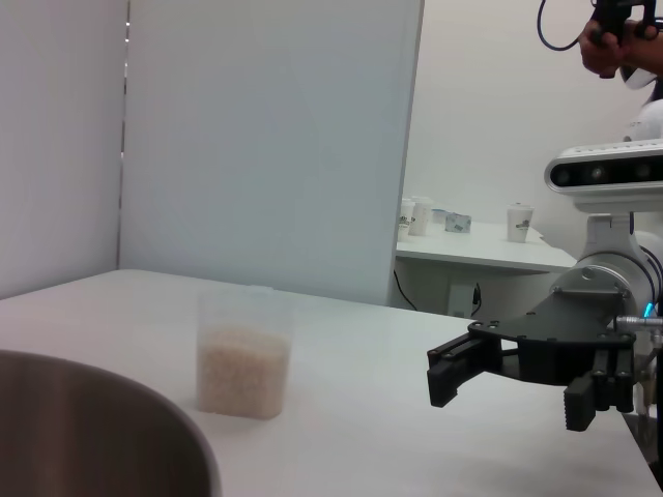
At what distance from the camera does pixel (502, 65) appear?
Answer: 238.4cm
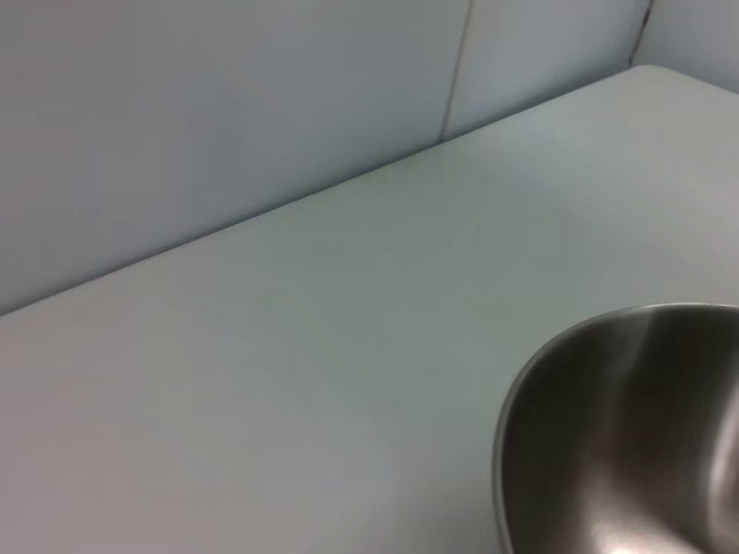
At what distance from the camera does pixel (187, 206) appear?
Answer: 42.4cm
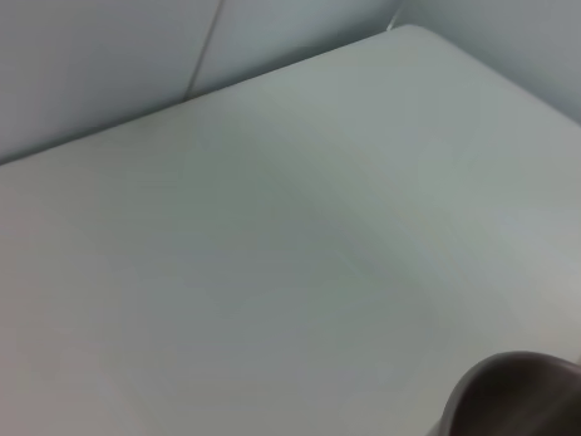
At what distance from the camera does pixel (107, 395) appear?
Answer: 33.1cm
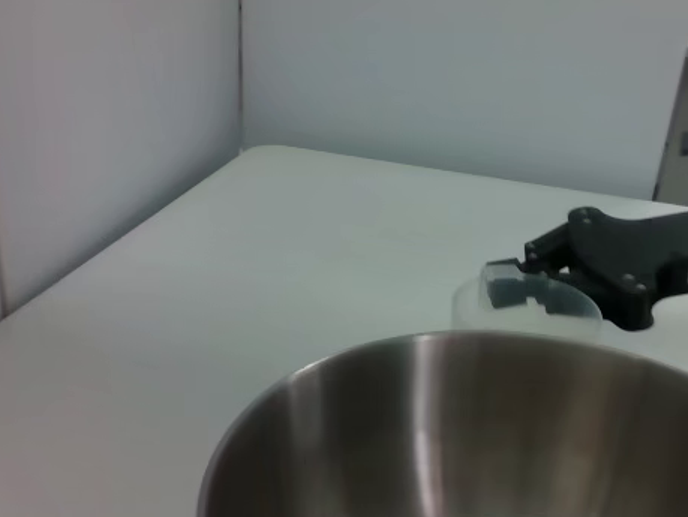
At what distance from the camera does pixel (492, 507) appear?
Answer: 39.0cm
